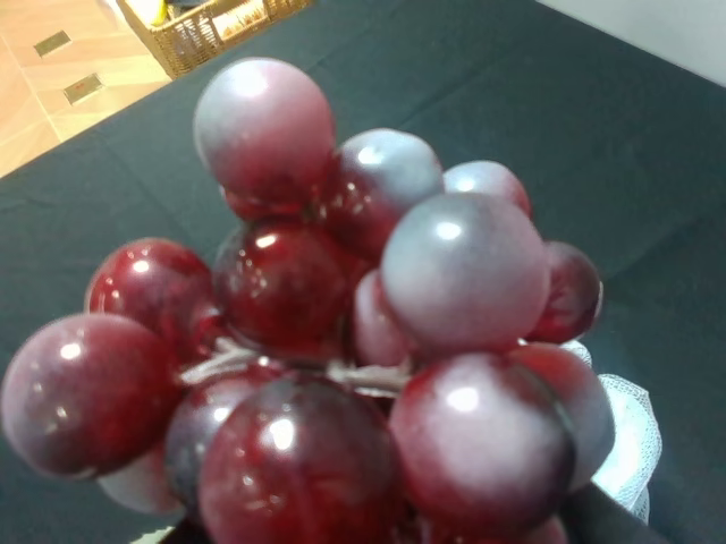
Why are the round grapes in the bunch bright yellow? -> The grapes aren't yellow; they are dark red and purple, with a pale frosted look on some.
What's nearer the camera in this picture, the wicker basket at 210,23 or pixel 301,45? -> pixel 301,45
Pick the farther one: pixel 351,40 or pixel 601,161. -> pixel 351,40
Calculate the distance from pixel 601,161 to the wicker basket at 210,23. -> 61.6 cm
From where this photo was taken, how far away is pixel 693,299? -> 38.7 cm
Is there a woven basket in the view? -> Yes, part of a woven basket is visible near the top left.
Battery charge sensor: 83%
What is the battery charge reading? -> 83%
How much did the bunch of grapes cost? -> Can't tell from the photo.
